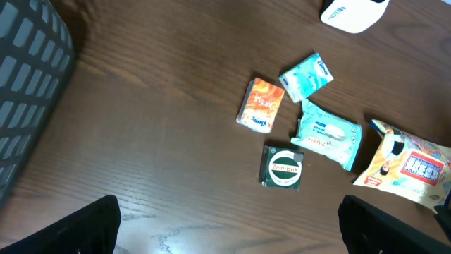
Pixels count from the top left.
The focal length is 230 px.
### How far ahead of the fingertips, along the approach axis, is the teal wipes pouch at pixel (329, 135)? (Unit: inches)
10.1 in

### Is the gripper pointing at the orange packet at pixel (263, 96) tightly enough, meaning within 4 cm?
no

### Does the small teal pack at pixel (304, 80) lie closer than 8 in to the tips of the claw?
no

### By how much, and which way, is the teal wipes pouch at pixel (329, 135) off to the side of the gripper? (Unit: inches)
right: 6.5 in

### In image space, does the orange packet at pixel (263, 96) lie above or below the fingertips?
above

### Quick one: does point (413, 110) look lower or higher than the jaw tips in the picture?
higher

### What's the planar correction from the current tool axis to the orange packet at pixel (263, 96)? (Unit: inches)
right: 2.2 in; down: 1.6 in

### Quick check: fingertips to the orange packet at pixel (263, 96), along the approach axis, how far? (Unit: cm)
26.6 cm

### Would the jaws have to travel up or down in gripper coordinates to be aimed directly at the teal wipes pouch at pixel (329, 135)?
down

